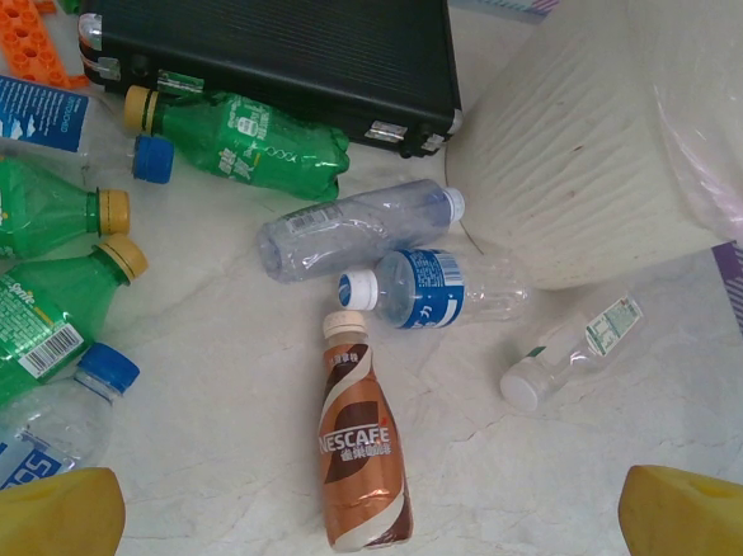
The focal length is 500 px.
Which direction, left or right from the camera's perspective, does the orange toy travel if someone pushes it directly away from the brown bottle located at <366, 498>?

Left.

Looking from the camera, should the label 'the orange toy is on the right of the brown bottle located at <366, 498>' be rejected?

Yes.

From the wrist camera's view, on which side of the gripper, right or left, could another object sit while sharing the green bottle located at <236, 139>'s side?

Left.

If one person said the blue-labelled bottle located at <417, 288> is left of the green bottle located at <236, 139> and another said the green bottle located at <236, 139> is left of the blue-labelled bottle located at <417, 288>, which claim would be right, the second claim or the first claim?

The second claim.

